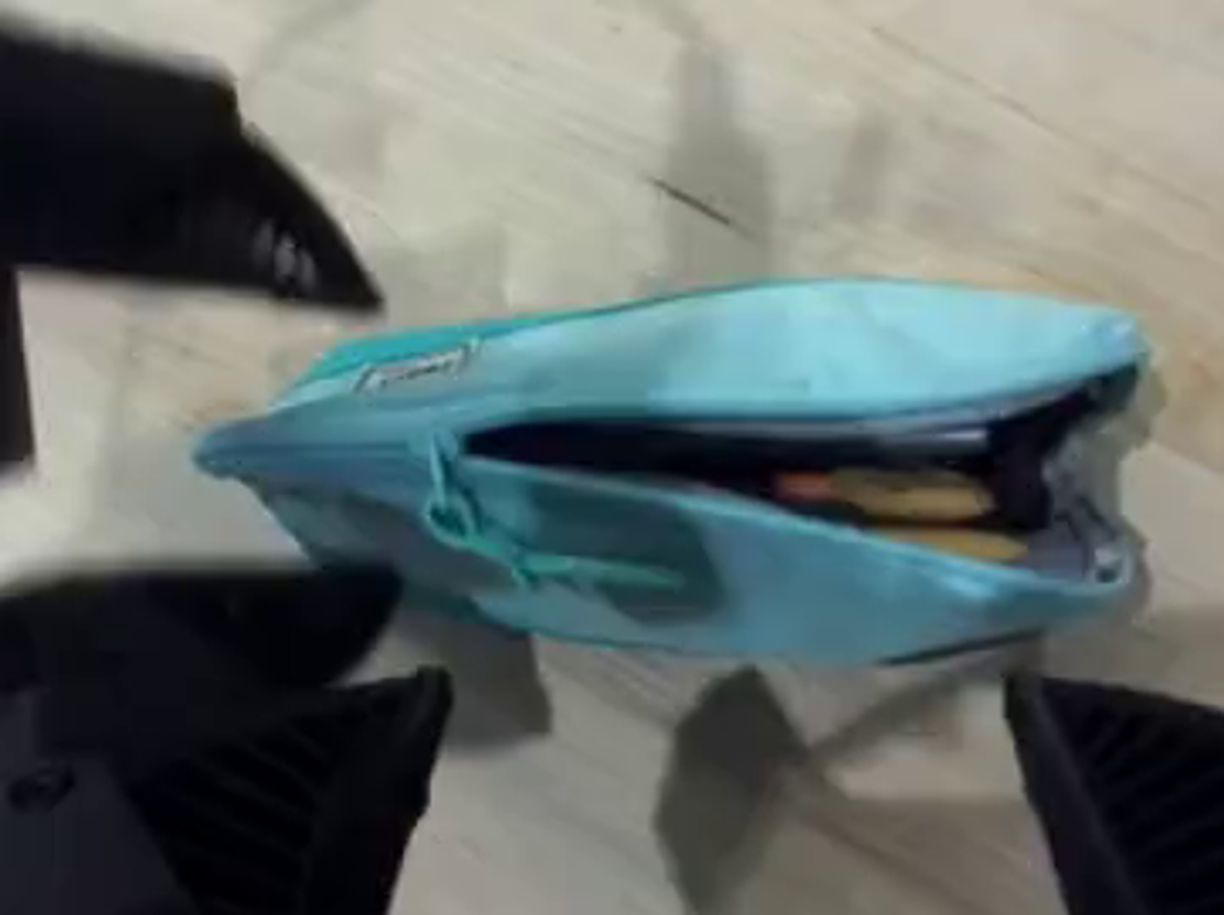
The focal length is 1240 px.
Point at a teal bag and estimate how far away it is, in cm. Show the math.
Location: (608, 557)
Opposite edges: (671, 299), (671, 648)
Size in the image = 648 − 299 = 349 px
Real size ≈ 8.4 cm
Distance = focal length × real size / size in the image = 1240 × 8.4 / 349 = 29.8 cm
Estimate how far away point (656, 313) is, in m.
0.297
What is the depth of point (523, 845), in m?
0.361
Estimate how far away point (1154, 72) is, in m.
0.329
